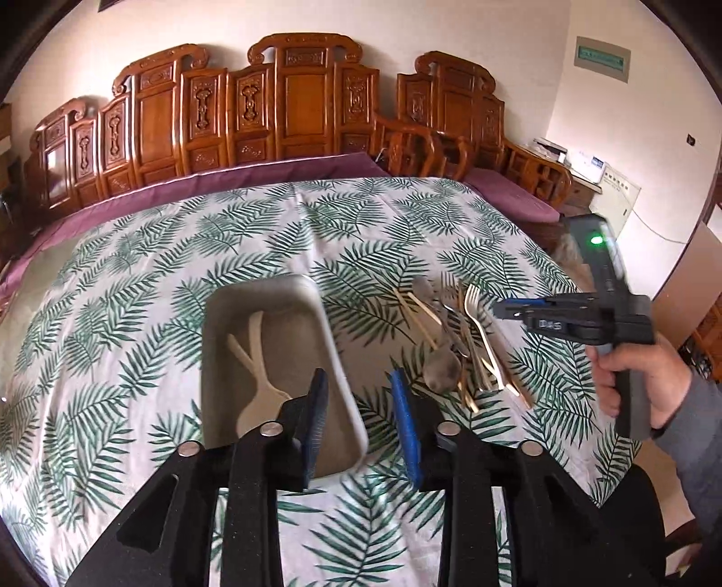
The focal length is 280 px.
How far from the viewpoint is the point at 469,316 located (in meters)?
0.347

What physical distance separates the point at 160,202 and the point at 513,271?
3.611 ft

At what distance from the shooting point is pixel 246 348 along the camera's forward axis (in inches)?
11.01

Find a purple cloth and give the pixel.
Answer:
(224, 185)

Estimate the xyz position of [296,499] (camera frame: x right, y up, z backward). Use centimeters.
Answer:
(-5.3, -15.9, -18.6)

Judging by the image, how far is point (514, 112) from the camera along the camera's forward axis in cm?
124.5

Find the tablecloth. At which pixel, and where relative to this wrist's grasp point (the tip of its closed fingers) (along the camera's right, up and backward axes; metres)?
[135, 253], offset (-0.424, 0.137, -0.257)

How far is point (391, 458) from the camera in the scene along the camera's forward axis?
0.725 feet

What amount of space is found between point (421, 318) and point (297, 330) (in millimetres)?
152

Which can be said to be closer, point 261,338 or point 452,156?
point 261,338

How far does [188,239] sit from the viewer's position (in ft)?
1.382

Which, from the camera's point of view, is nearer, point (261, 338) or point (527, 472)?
point (527, 472)

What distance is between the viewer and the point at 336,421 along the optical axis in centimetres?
24.0

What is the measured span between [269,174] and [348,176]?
0.309m

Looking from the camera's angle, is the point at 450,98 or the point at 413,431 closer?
the point at 413,431

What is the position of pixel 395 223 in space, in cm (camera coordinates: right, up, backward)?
(6.6, 15.8, -50.7)

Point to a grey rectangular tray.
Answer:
[217, 369]

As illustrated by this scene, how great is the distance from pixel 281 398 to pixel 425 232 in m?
0.394

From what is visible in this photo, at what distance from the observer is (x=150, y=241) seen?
0.415 meters

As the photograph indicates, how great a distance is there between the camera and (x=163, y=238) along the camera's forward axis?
0.421 metres
